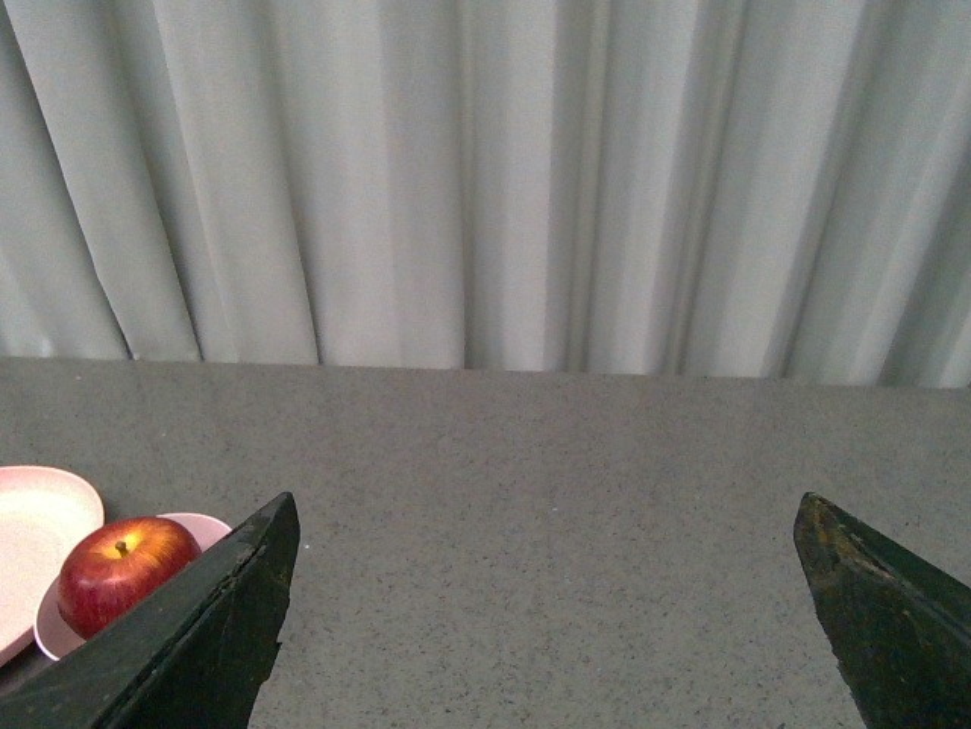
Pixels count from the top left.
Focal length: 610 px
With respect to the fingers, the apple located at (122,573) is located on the left.
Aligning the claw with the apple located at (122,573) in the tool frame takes 0.218 m to the left and 0.203 m down.
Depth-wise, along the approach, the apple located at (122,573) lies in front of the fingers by 0.164 m.
